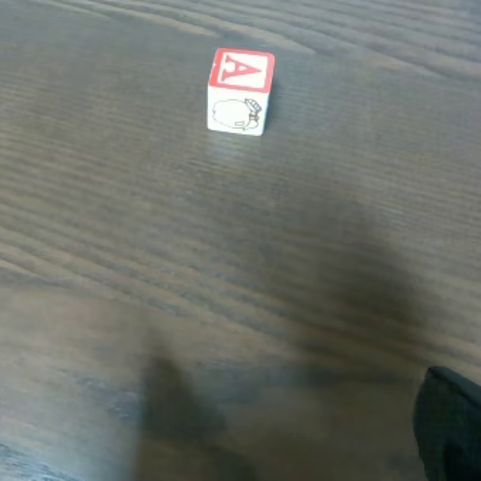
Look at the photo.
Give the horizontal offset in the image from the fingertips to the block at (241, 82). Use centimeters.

I'd say 2.0 cm right.

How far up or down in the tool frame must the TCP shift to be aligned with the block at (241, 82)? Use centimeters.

It's 3.7 cm up in the gripper's frame.

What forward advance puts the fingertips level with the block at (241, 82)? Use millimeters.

It's 162 mm.

